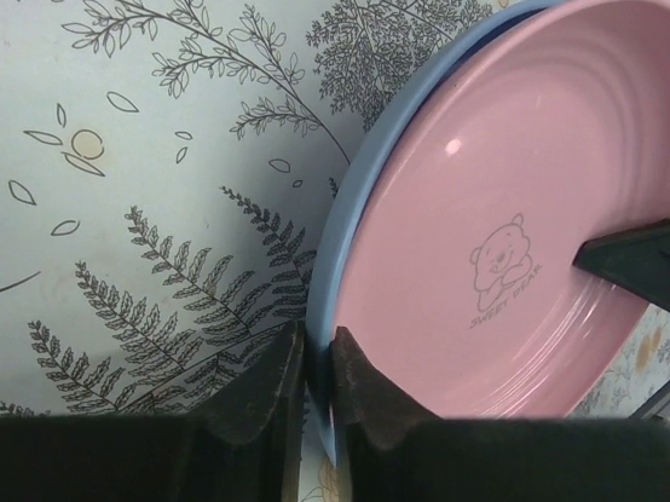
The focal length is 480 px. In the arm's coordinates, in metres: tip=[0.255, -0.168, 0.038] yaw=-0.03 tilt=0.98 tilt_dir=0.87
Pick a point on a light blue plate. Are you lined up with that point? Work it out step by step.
Light blue plate: at (370, 159)
Spot straight below the gripper: (276, 322)
Gap right in the image ~ -0.007 m, ignoring height (the point only appears right of the landing spot because of the viewpoint)
Gap up in the image ~ 0.053 m
Image right, in the arm's axes = (cos(yaw), sin(yaw)) = (cos(-0.03), sin(-0.03)) = (1.000, -0.030)
Image up, in the arm's axes = (-sin(yaw), cos(yaw)) = (0.030, 1.000)
Move = gap right * image right + gap up * image up = -0.007 * (1.000, -0.030) + 0.053 * (0.030, 1.000) = (-0.005, 0.053) m
Goal = tip + move = (0.255, -0.168) + (-0.005, 0.053) = (0.250, -0.115) m
Length of the move = sqrt((-0.005)**2 + 0.053**2) = 0.053 m
Lined up (within 0.02 m)? 0.053 >= 0.02, so no
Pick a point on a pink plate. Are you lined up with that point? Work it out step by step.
Pink plate: at (566, 139)
Spot straight below the gripper: (276, 322)
Gap right in the image ~ 0.103 m
Gap up in the image ~ 0.066 m
Image right, in the arm's axes = (cos(yaw), sin(yaw)) = (cos(-0.03), sin(-0.03)) = (1.000, -0.030)
Image up, in the arm's axes = (-sin(yaw), cos(yaw)) = (0.030, 1.000)
Move = gap right * image right + gap up * image up = 0.103 * (1.000, -0.030) + 0.066 * (0.030, 1.000) = (0.105, 0.063) m
Goal = tip + move = (0.255, -0.168) + (0.105, 0.063) = (0.360, -0.105) m
Length of the move = sqrt(0.105**2 + 0.063**2) = 0.122 m
Lined up (within 0.02 m)? 0.122 >= 0.02, so no
